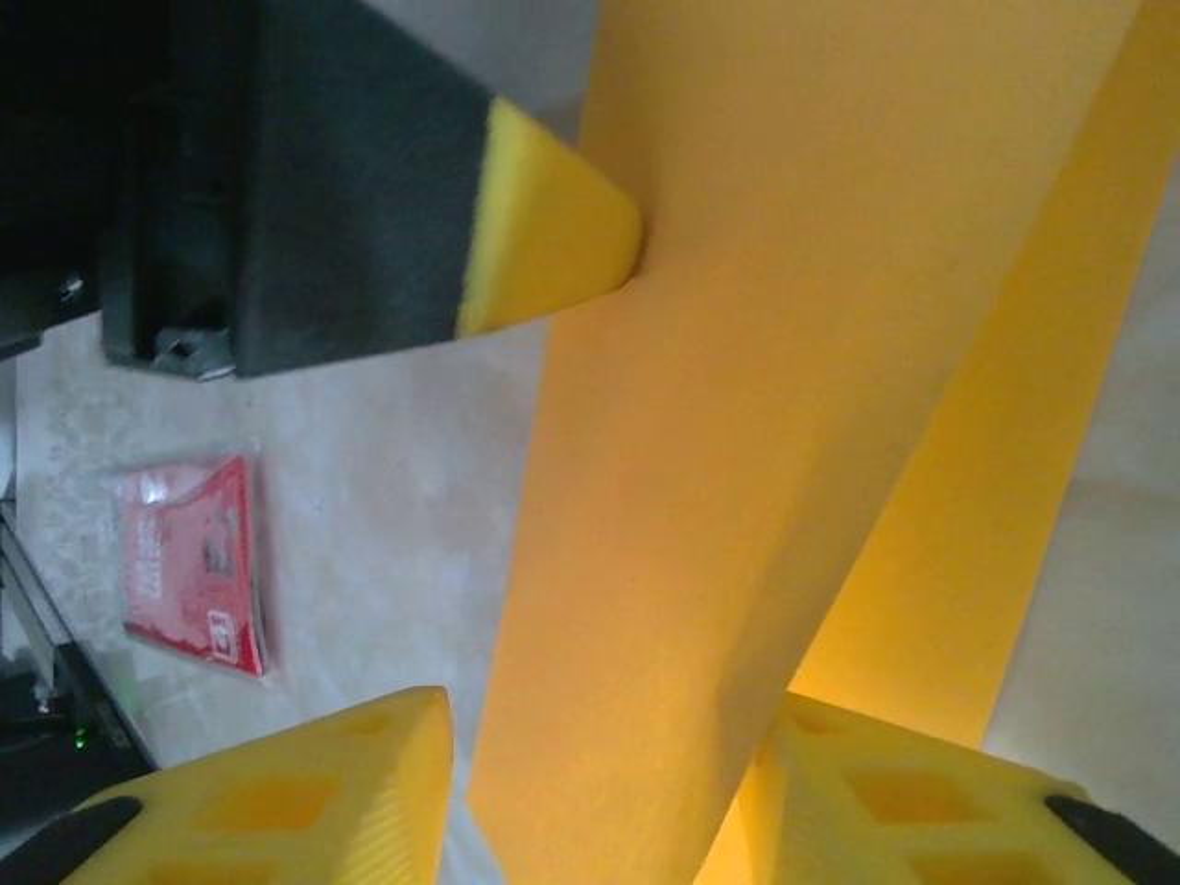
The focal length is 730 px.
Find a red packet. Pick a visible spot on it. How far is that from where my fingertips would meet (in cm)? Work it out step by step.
Where the fingertips would meet: at (595, 724), depth ≈ 9.3 cm
Red packet: at (187, 520), depth ≈ 28.0 cm
Ahead = object depth - fingertip depth = 28.0 - 9.3 = 18.7 cm
Right of the fingertips ≈ -15.7 cm
Down from the fingertips ≈ -0.8 cm
Distance = √(ahead² + right² + down²) = √(18.7² + (-15.7)² + (-0.8)²) = 24.4 cm
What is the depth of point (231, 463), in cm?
25.5
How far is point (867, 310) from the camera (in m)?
0.106
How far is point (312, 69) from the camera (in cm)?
7.9
